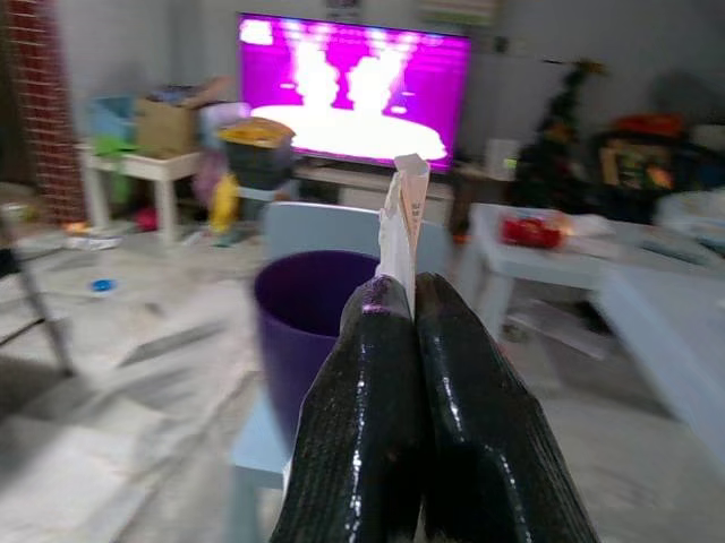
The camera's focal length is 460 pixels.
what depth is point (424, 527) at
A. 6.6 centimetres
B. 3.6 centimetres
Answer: A
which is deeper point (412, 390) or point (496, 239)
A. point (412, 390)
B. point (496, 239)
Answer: B
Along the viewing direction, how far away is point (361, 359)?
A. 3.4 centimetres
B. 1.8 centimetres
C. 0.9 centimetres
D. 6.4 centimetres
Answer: D
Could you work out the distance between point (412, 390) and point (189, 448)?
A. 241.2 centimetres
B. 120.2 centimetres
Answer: B
